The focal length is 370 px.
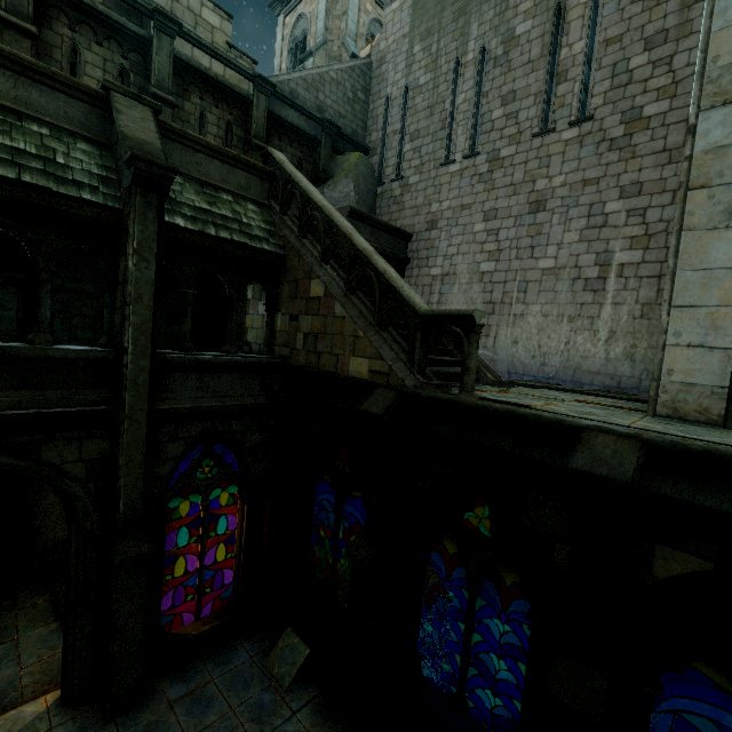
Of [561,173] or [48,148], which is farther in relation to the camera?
[561,173]

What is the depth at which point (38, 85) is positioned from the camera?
621 cm

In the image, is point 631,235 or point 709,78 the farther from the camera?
point 631,235

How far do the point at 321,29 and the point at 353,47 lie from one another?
1950 mm

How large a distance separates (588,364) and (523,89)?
854cm

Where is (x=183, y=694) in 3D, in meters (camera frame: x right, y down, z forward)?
(-3.43, 6.18, 6.88)

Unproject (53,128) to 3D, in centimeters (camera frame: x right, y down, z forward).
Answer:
(-535, -406, 625)

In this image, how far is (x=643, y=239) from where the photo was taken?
337 inches

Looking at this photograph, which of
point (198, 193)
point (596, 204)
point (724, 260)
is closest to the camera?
point (724, 260)

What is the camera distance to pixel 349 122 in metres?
14.9

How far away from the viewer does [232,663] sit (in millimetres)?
7656

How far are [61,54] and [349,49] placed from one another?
1431cm

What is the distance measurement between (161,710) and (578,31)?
18322 millimetres

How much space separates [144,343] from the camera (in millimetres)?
6309

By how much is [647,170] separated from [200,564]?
1363 cm

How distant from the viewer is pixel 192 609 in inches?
361

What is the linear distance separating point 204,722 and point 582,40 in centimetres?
1778

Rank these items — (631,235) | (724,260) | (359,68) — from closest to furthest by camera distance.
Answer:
(724,260) < (631,235) < (359,68)

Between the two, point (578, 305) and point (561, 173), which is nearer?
point (578, 305)

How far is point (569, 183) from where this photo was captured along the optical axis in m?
9.89

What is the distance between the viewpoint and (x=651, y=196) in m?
8.57

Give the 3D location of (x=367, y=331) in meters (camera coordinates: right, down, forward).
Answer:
(0.03, -0.64, 6.71)

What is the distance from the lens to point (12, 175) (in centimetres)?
522
